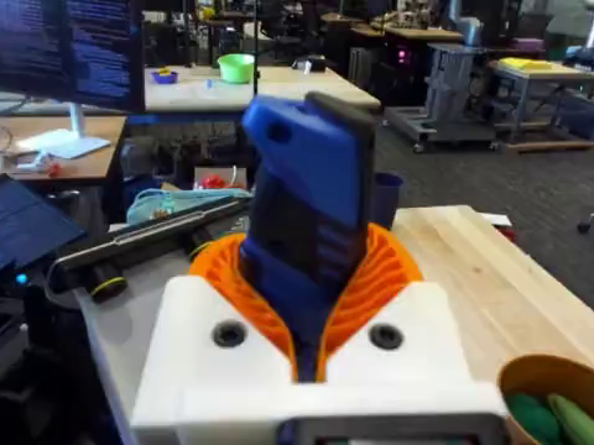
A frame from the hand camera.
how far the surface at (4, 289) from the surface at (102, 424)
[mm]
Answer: approximately 395 millimetres
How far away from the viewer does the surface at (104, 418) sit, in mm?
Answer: approximately 465 millimetres
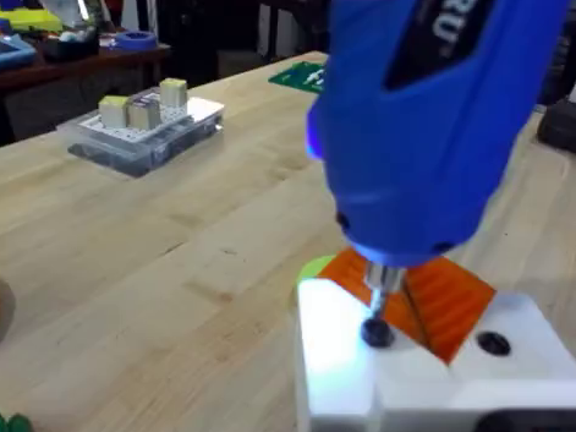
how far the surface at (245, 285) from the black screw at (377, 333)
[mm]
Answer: approximately 308 millimetres
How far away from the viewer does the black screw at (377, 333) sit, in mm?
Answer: approximately 93 millimetres
